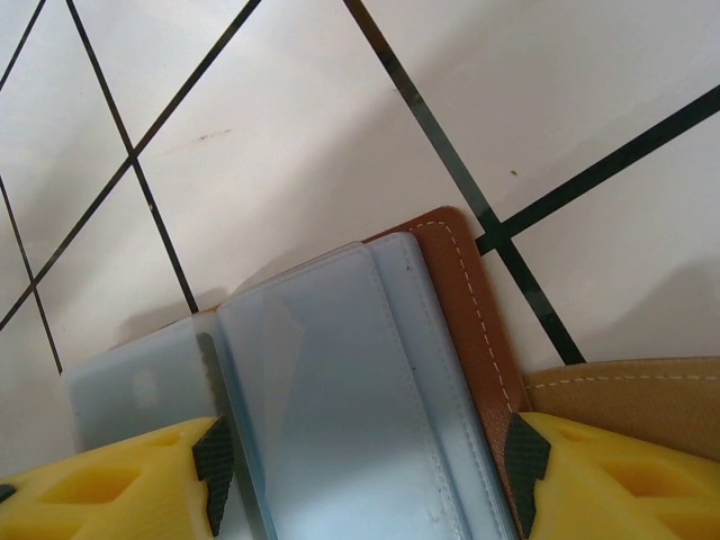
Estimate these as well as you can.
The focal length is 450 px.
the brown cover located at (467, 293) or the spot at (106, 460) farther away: The brown cover located at (467, 293)
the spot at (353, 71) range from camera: 11.6 centimetres
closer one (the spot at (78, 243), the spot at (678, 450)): The spot at (678, 450)
